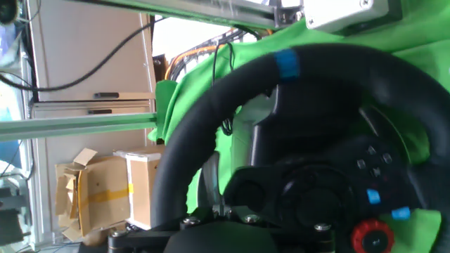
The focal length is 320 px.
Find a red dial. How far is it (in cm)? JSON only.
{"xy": [371, 232], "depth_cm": 26.3}
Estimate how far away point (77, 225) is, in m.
1.62
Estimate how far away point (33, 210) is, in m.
1.67
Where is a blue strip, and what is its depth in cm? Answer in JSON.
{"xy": [286, 63], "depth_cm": 23.5}
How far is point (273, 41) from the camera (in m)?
0.46
